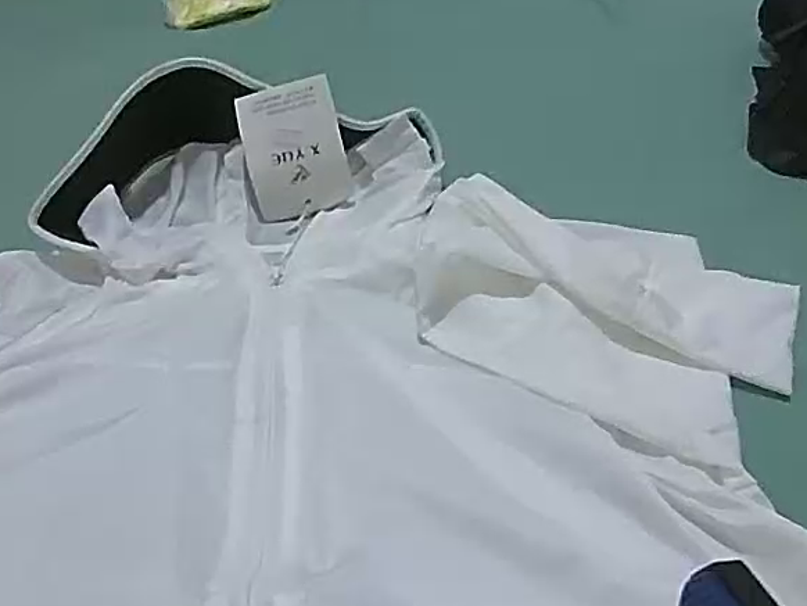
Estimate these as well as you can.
1. I'm curious how wide the paper tag located at (291, 164) is. (Unit: cm) Digits only.
6.3
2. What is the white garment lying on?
It is lying on a flat green surface.
3. So how far away from us is the white zip-up hooded jacket located at (271, 517) in this picture (cm)? Digits only.
35.7
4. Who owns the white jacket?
The photo doesn't show who owns the jacket, so I can't tell.
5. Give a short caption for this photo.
White zip-up jacket laid out flat
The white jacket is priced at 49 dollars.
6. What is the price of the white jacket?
The white jacket is priced at 49 dollars.
